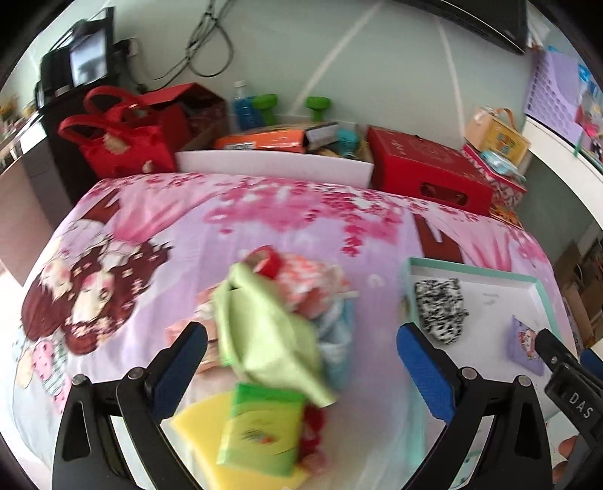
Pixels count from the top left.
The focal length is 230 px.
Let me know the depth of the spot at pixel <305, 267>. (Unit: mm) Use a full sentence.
The z-distance from the camera to the spot at pixel <305, 267> is 229 mm.
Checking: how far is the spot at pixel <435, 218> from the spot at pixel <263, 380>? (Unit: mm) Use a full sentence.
Between the spot at pixel <435, 218> and the spot at pixel <263, 380>, the distance is 373 mm.
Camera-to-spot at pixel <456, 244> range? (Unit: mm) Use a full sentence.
By my estimate, the spot at pixel <456, 244> is 315 mm from the camera.
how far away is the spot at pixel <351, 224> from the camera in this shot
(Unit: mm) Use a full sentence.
The spot at pixel <351, 224> is at a depth of 327 mm.
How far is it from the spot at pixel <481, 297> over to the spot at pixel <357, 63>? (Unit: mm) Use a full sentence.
The spot at pixel <481, 297> and the spot at pixel <357, 63> sit about 642 mm from each other.
